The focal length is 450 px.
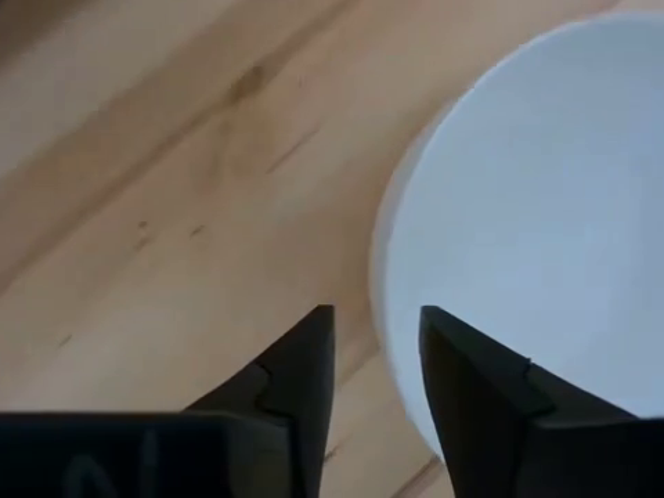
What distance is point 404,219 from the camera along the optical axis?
0.128 m

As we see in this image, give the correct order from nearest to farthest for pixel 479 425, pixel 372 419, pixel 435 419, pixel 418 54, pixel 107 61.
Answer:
1. pixel 479 425
2. pixel 435 419
3. pixel 107 61
4. pixel 418 54
5. pixel 372 419

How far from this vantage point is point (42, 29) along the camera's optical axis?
145 millimetres

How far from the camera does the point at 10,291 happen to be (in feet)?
0.510

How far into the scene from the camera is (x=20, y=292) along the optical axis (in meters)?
0.156

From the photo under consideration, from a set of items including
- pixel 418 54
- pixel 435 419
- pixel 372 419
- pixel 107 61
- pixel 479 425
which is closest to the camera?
pixel 479 425

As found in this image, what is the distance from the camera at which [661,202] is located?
7.09 inches

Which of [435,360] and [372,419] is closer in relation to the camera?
[435,360]

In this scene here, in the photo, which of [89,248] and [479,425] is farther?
[89,248]

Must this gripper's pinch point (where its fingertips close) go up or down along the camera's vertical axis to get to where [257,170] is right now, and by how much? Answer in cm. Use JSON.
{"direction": "up", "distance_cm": 4.9}

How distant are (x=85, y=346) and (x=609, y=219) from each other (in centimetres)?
21.8

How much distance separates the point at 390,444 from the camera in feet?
0.652

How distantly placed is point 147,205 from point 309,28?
86 mm

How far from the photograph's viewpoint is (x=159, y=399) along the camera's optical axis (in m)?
0.173

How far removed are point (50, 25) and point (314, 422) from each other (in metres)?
0.151

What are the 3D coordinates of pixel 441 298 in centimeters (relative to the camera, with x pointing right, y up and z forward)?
(4.5, -2.0, 18.1)

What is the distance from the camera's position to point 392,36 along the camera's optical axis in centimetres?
17.0

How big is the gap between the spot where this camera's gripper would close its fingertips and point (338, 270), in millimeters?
73

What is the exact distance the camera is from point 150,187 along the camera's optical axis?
0.525 feet

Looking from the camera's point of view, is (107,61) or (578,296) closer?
(107,61)

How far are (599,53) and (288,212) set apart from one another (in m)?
0.116

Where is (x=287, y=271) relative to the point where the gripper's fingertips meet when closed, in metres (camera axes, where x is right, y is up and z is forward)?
(-0.031, 0.011, 0.067)

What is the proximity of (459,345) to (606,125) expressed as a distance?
0.454 ft

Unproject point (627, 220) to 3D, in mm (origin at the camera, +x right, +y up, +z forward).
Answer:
(128, 12, 189)

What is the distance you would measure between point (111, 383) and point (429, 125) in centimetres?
15.7

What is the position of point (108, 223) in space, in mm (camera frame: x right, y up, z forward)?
(-78, 9, 159)

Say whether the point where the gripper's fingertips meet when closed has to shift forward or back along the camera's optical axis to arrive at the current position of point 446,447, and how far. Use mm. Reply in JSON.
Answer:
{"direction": "back", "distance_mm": 21}
